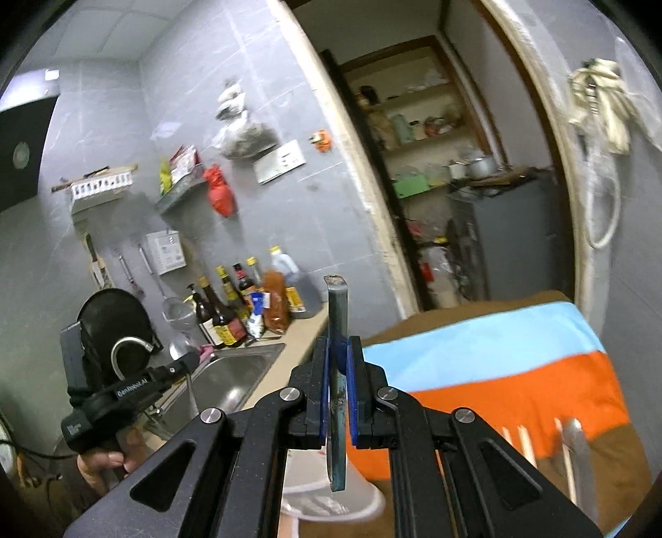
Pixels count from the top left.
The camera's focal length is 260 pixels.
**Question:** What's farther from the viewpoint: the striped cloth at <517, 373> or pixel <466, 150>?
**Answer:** My answer is pixel <466, 150>.

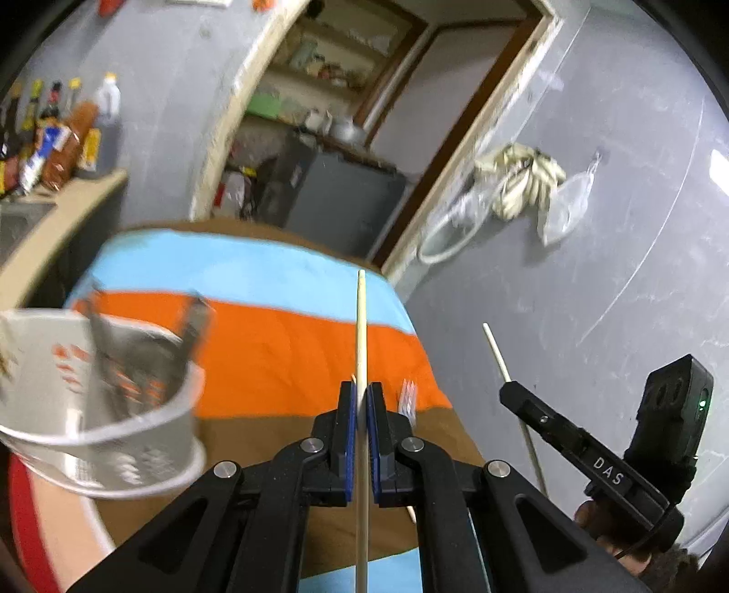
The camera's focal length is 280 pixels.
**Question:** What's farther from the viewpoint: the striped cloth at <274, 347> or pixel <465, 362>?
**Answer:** My answer is pixel <465, 362>.

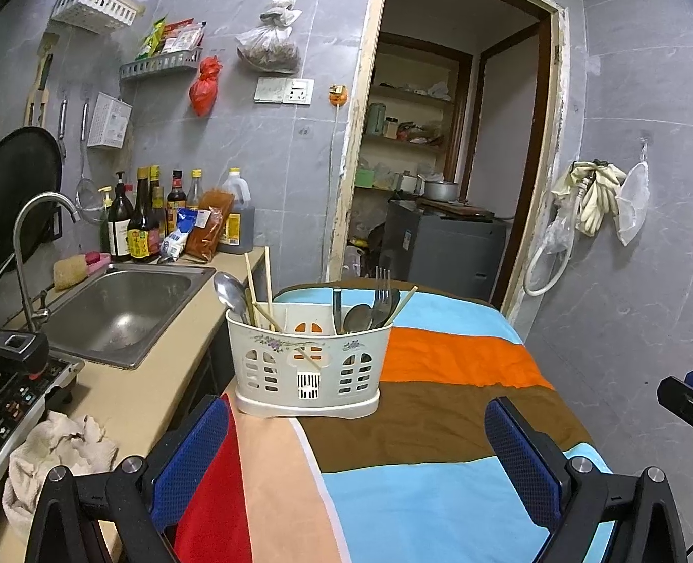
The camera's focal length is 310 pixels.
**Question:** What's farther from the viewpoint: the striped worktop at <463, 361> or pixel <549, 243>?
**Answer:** My answer is pixel <549, 243>.

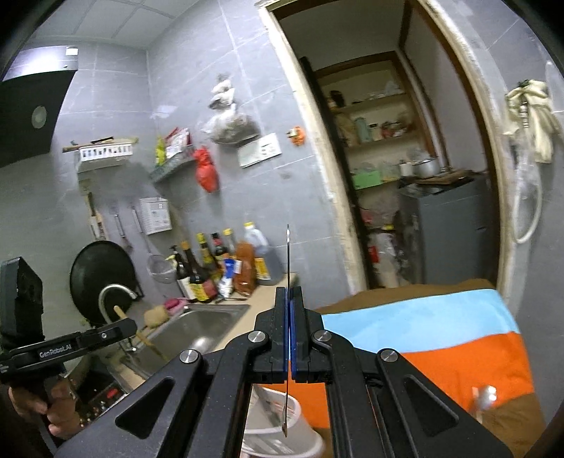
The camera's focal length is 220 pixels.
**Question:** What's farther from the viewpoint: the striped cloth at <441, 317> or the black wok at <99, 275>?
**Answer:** My answer is the black wok.

